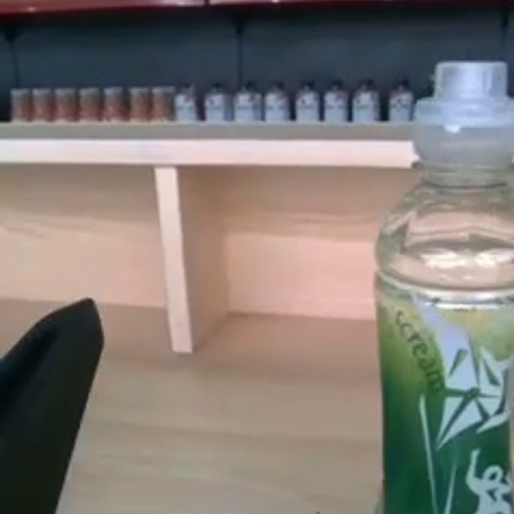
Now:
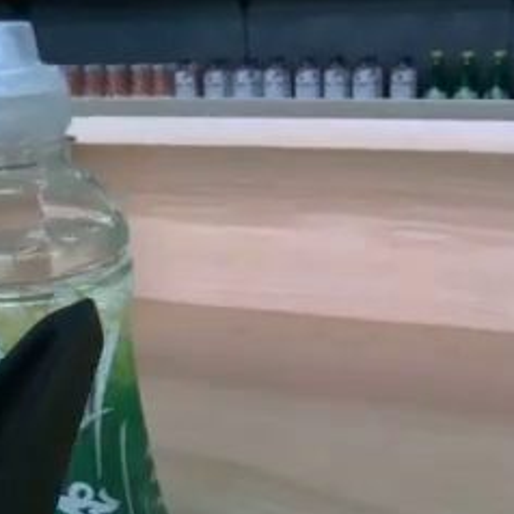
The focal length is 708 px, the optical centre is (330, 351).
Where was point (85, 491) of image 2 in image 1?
[496, 473]
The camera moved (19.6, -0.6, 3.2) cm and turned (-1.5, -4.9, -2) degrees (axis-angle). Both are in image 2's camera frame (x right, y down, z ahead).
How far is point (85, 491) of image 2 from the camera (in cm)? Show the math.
Match in image 1: (496, 473)
Lens distortion: small
Without the rotation = (496, 473) rotated by (1.5, 4.9, 2) degrees = (556, 464)
Shift in x = 556 - 85 = 471 px
Pixels from centre = 556 - 330 = 226 px
Depth = (focal length · move right - pixels from centre · move ahead) / shift = (708 · 19.6 - 226 · 3.2) / 471 = (13876.8 - 723.2) / 471 = 13153.6 / 471 = 27.9 cm
